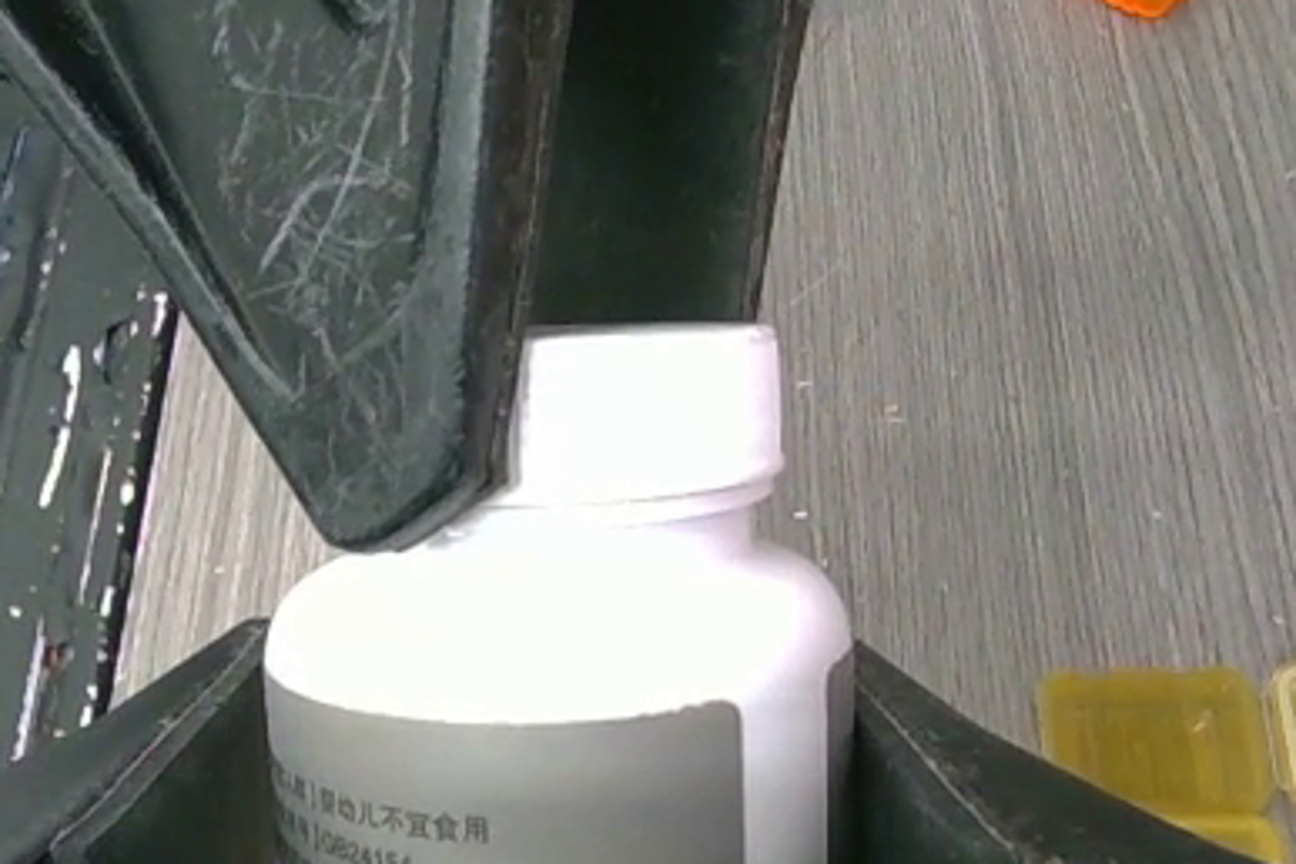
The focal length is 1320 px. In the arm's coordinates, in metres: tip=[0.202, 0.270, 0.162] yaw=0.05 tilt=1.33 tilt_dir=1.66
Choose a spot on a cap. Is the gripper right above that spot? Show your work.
Cap: at (661, 410)
Where the gripper would land: (538, 651)
Error right in the picture ≈ 0.019 m
Error up in the picture ≈ 0.000 m
Picture right, in the arm's axes = (cos(yaw), sin(yaw)) = (cos(0.05), sin(0.05)) = (0.999, 0.050)
Picture up, in the arm's axes = (-sin(yaw), cos(yaw)) = (-0.050, 0.999)
Move = error right · picture right + error up · picture up = 0.019 · (0.999, 0.050) + 0.000 · (-0.050, 0.999) = (0.019, 0.001) m
New position = tip + move = (0.202, 0.270) + (0.019, 0.001) = (0.221, 0.271) m
Length of the move = √(0.019² + 0.001²) = 0.019 m
Lined up (within 0.02 m)? 0.019 < 0.02, so yes
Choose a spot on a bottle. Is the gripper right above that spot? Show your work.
Bottle: at (564, 714)
Where the gripper would land: (538, 651)
Error right in the picture ≈ 0.011 m
Error up in the picture ≈ -0.022 m
Picture right, in the arm's axes = (cos(yaw), sin(yaw)) = (cos(0.05), sin(0.05)) = (0.999, 0.050)
Picture up, in the arm's axes = (-sin(yaw), cos(yaw)) = (-0.050, 0.999)
Move = error right · picture right + error up · picture up = 0.011 · (0.999, 0.050) + (-0.022) · (-0.050, 0.999) = (0.012, -0.021) m
New position = tip + move = (0.202, 0.270) + (0.012, -0.021) = (0.214, 0.249) m
Length of the move = √(0.012² + (-0.021)²) = 0.024 m
Lined up (within 0.02 m)? 0.024 ≥ 0.02, so no
